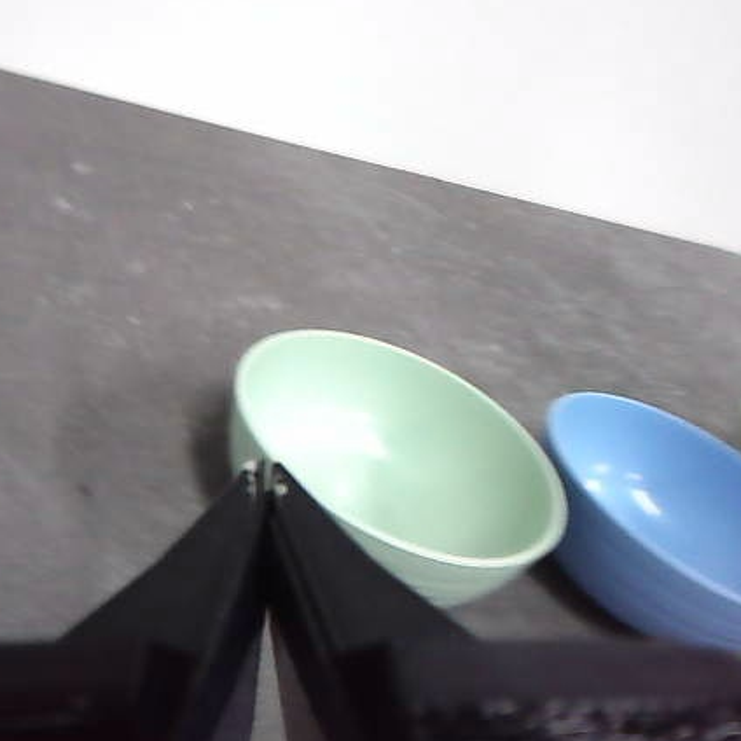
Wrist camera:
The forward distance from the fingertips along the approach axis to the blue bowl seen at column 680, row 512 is 0.237 metres.
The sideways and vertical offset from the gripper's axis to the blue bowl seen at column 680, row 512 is 0.214 metres to the right and 0.160 metres down.
